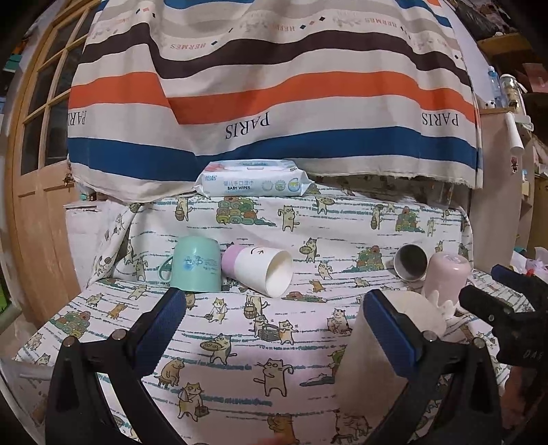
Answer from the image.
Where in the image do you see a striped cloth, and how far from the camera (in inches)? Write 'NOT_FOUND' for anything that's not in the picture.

x=274, y=86, 15.9 inches

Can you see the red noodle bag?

Nope.

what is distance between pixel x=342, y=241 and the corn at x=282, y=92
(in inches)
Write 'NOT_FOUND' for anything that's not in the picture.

NOT_FOUND

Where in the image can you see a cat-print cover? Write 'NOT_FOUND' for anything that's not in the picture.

x=260, y=342

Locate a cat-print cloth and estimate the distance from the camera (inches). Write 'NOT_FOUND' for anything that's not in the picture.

x=239, y=328, 9.9 inches

